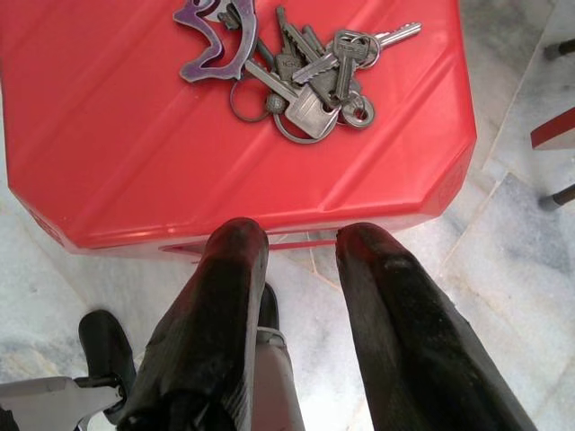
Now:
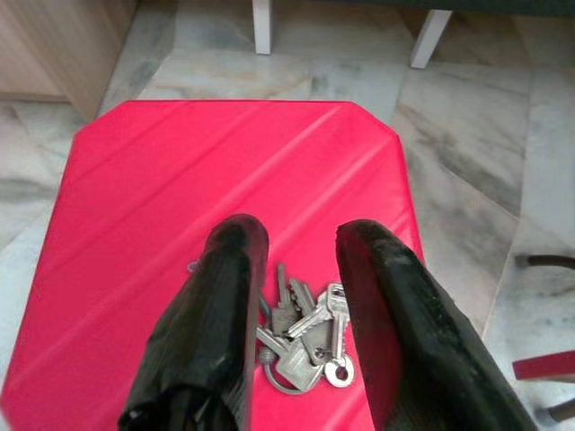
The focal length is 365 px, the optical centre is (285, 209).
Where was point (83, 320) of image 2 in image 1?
[69, 94]
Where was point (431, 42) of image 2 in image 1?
out of view
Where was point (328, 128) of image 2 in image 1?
out of view
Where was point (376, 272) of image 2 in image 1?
on the gripper
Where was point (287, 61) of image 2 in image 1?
out of view
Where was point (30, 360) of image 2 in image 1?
[27, 139]
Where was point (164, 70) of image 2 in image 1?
out of view
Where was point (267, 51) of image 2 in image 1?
out of view
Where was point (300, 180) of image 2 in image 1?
out of view
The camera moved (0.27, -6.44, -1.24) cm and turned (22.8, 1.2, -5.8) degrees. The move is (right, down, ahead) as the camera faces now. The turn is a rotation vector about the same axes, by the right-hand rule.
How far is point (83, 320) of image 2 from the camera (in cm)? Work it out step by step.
Same point in image 1: (69, 94)
Lens distortion: small
With the camera's turn undone = (69, 94) rotated by (-22.8, -1.2, 5.8) degrees = (75, 222)
Disparity in y = 222 - 320 = -98 px
Pixels from centre = 222 - 209 = 13 px
Depth = (focal length * move down - pixels from centre * move ahead) / disparity = (365 * (-6.44) - 13 * (-1.24)) / (-98) = (-2350.6 - (-16.12)) / (-98) = -2334.48 / (-98) = 23.8 cm
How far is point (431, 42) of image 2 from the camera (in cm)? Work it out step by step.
Same point in image 1: out of view, so can't triangulate
Depth by eye: about 88.5 cm
